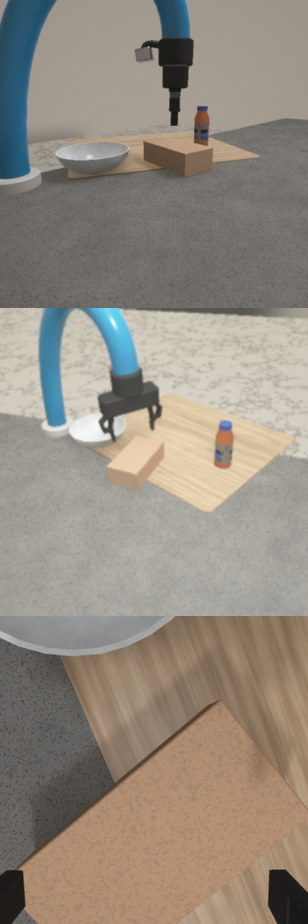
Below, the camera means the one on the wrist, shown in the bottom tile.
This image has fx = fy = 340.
What's the forward offset of the box @ (166,831) from the fingertips along the tool axis? -> about 51 millimetres
The box @ (166,831), left or right of the fingertips, and how much? -> right 6 millimetres
In the wrist camera, up or down from the end effector centerline, how far is the box @ (166,831)? -> up 5 millimetres
